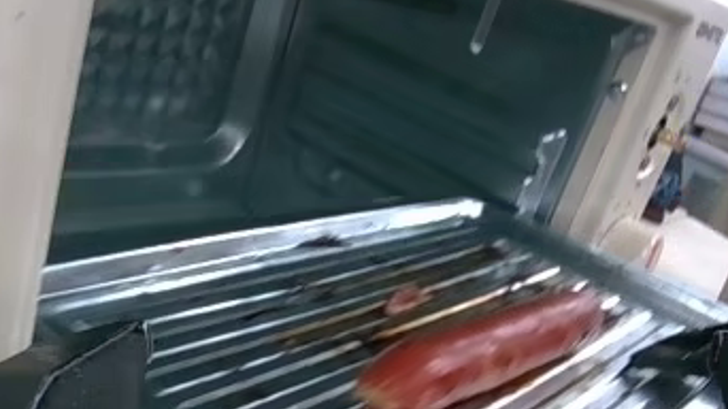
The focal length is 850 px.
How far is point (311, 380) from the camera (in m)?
0.255
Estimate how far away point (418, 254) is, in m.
0.362
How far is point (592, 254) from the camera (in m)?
0.384
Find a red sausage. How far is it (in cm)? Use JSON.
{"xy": [445, 367], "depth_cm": 25.1}
